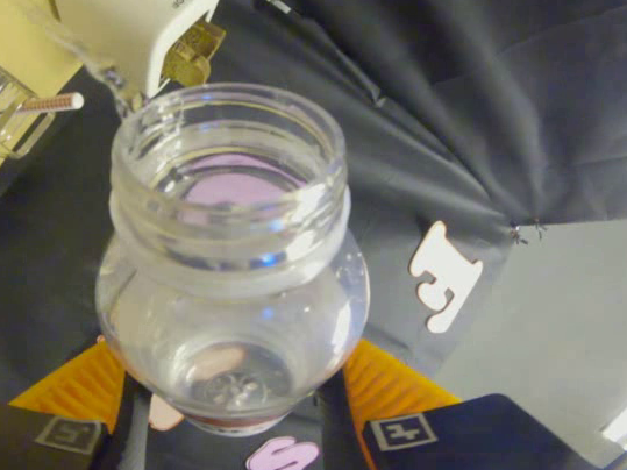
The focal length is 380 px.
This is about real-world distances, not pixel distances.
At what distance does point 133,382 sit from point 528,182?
3.722ft

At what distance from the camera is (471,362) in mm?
1045

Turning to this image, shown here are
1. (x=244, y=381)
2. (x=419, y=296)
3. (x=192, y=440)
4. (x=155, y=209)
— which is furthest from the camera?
(x=419, y=296)

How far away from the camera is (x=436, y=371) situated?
104.6 cm

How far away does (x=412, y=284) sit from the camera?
98.3cm

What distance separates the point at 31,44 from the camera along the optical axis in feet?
1.007

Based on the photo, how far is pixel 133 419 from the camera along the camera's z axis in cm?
8.2

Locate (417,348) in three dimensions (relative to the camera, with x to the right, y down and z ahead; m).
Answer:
(0.297, 0.366, 1.002)

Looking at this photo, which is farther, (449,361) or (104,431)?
(449,361)

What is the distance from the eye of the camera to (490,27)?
0.613 metres

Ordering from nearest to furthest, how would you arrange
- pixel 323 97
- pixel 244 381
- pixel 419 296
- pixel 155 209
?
pixel 155 209 → pixel 244 381 → pixel 323 97 → pixel 419 296

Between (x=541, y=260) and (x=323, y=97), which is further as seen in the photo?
(x=541, y=260)

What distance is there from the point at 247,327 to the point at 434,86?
3.093 feet

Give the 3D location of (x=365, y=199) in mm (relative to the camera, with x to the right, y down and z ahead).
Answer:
(128, -95, 918)

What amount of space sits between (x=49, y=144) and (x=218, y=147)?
0.740m

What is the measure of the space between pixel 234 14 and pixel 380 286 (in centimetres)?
84.9

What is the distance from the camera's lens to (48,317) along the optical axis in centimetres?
60.6

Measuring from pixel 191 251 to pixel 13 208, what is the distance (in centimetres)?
74.4

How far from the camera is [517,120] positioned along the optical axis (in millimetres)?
810

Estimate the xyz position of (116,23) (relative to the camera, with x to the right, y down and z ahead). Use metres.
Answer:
(-0.186, -0.234, 0.281)

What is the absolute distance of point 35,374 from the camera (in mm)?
581

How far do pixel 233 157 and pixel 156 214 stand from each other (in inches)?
1.12
